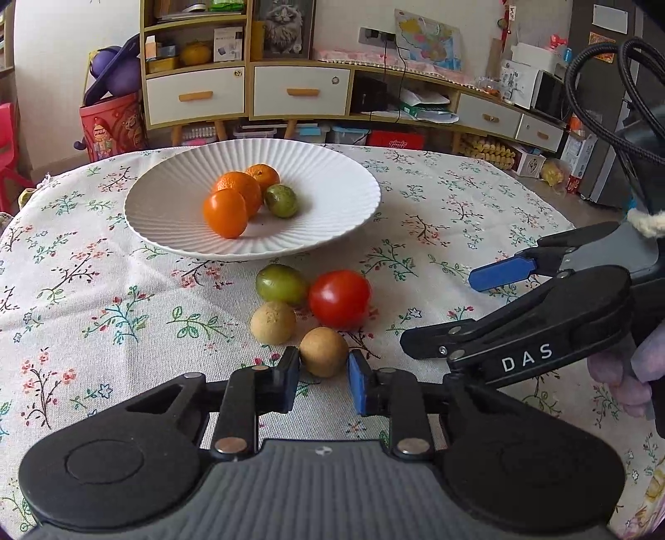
The actual distance between pixel 350,66 and pixel 509,324 is close to 1193 millimeters.
The camera is separated from pixel 350,66 by 957 millimeters.
Pixel 537,272 sits 176 millimeters from the camera.
A string stretched from pixel 330,61 to pixel 141,54 would measure 712 millimeters.
Along the camera's viewing axis, pixel 428,37 is 1096 millimeters out.
